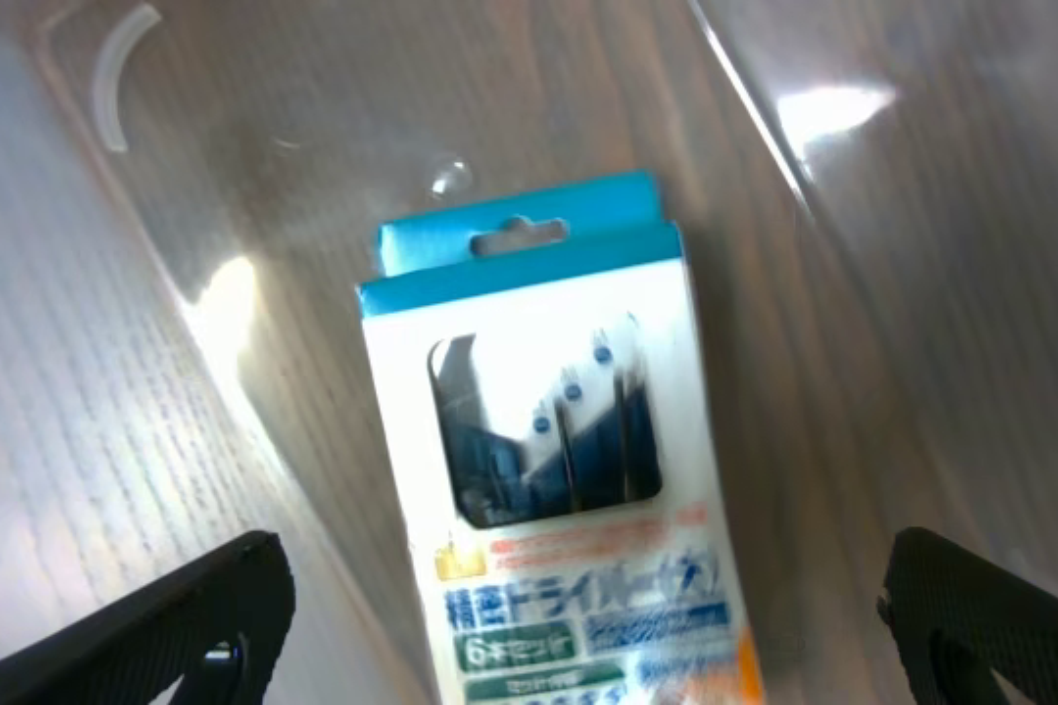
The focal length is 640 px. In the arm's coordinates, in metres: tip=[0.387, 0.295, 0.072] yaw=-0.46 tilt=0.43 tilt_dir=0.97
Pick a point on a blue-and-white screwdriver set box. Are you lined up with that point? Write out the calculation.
Blue-and-white screwdriver set box: pixel (531, 339)
Spot straight below the gripper: (562, 500)
Gap right in the image ~ -0.007 m
Gap up in the image ~ 0.037 m
Image right, in the arm's axes = (cos(yaw), sin(yaw)) = (cos(-0.46), sin(-0.46)) = (0.896, -0.444)
Image up, in the arm's axes = (-sin(yaw), cos(yaw)) = (0.444, 0.896)
Move = gap right * image right + gap up * image up = -0.007 * (0.896, -0.444) + 0.037 * (0.444, 0.896) = (0.010, 0.036) m
Target = tip + move = (0.387, 0.295) + (0.010, 0.036) = (0.397, 0.331) m
Length of the move = sqrt(0.010**2 + 0.036**2) = 0.037 m
Lined up (within 0.02 m)? 0.037 >= 0.02, so no
